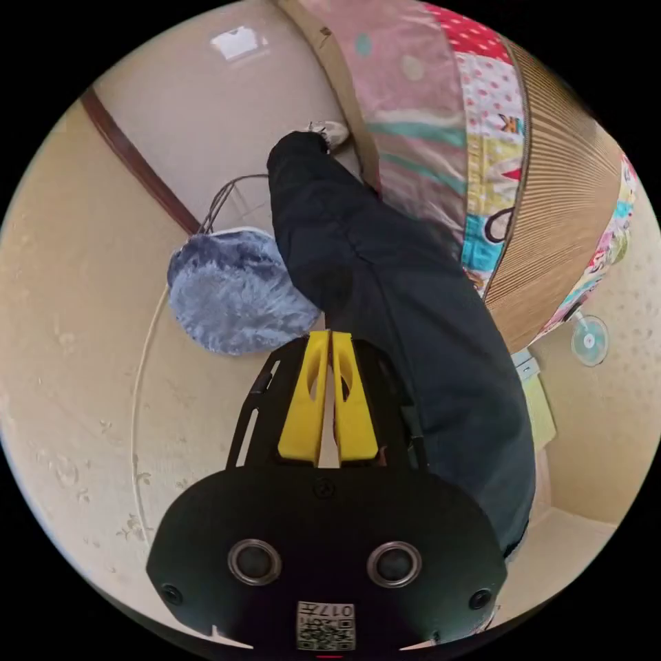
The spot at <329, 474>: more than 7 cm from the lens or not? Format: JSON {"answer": false}
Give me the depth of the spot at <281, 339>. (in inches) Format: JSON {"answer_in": 23}
